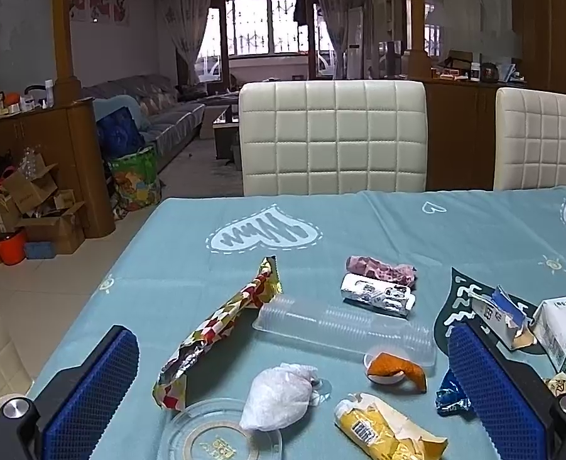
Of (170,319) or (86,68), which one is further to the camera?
(86,68)

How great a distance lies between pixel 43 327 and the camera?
1.51 m

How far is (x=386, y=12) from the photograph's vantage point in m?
4.20

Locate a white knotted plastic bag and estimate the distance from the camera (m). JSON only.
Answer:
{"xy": [280, 396], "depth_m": 0.269}

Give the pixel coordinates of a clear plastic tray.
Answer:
(343, 330)

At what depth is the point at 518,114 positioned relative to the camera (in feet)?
2.54

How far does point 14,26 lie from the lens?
1.93 m

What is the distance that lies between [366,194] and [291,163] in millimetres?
184

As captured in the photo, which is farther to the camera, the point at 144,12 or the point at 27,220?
the point at 144,12

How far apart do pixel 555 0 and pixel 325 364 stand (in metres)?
2.31

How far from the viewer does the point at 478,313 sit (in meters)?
0.37

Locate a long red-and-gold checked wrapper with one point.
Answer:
(217, 333)

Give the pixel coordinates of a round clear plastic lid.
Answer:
(220, 449)

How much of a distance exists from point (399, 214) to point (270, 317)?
1.125 feet

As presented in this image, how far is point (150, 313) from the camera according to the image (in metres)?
0.41

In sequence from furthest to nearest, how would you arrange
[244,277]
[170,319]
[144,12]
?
[144,12], [244,277], [170,319]

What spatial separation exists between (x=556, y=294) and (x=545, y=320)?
0.11 m

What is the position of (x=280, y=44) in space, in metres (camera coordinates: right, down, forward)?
(-0.046, -2.569, 4.927)

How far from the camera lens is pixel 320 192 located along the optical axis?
823 mm

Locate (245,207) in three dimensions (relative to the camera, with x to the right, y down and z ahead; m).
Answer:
(-0.065, -0.039, 0.671)

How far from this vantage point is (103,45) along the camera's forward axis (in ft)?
12.27

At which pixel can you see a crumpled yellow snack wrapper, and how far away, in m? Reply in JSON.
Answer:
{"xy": [388, 440], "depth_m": 0.234}
